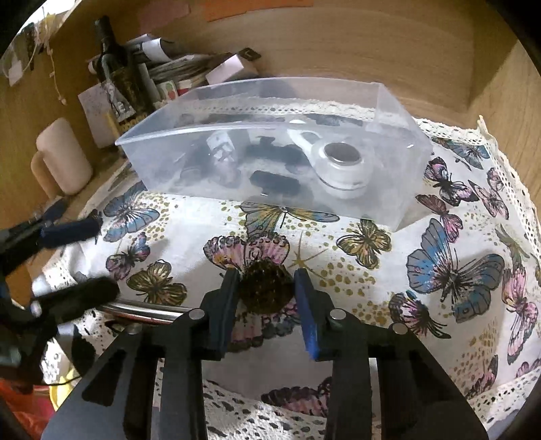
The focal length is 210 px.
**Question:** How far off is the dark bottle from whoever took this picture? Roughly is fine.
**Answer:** 20 centimetres.

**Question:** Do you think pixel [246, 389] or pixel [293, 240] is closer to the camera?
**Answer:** Pixel [246, 389].

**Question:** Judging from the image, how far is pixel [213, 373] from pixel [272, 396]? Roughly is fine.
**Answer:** 3 centimetres.

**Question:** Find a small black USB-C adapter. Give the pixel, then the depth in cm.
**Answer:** Not in the image.

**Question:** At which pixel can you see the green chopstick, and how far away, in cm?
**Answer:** Not found.

